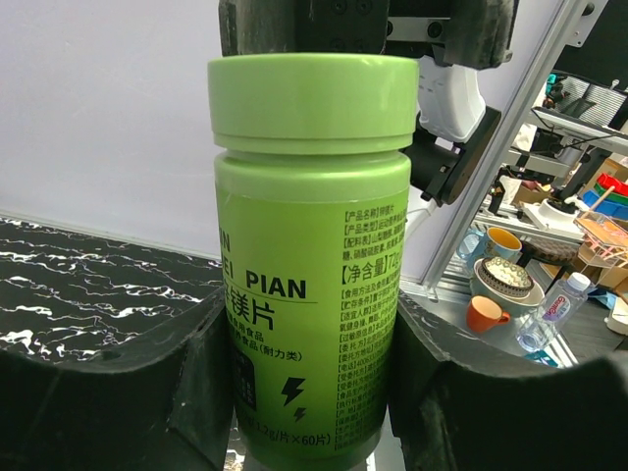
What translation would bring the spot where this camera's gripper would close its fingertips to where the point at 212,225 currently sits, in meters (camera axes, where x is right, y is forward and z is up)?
(-0.219, 0.672, 0.049)

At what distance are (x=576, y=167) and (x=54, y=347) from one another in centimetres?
137.6

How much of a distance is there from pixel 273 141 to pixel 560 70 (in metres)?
0.853

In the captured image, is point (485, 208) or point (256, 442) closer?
point (256, 442)

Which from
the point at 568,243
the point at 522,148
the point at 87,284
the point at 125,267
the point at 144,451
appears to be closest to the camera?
the point at 144,451

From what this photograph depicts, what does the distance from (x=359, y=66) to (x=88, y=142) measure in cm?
80.9

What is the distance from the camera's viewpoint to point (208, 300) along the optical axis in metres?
0.116

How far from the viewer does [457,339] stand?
0.288ft

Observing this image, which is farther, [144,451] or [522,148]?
[522,148]

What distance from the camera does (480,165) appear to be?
2.357 ft

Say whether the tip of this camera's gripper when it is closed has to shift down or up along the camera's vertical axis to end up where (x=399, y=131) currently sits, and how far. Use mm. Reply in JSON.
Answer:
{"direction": "up", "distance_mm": 42}

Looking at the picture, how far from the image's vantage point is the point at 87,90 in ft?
2.220

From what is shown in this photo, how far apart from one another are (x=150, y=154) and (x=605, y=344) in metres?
2.580

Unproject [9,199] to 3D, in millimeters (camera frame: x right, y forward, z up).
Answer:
(-649, 802, 84)

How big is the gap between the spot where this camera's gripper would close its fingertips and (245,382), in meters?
0.053

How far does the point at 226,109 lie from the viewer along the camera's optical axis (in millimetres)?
79

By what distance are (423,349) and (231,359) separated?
0.058m

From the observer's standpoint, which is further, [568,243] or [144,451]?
[568,243]

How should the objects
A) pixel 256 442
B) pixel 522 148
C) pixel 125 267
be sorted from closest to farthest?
1. pixel 256 442
2. pixel 125 267
3. pixel 522 148

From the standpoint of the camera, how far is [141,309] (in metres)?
0.630

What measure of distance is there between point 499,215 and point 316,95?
1364mm

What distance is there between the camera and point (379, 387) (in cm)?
10.7

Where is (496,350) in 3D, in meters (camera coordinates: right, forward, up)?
(0.039, 0.083, -0.024)

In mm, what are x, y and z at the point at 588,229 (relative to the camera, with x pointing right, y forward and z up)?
(1872, 2596, 69)

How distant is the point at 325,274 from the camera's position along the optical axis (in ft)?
0.276

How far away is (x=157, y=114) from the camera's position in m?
0.696

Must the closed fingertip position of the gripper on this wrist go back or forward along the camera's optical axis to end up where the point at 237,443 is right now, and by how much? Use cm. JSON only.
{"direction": "forward", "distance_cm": 34.4}
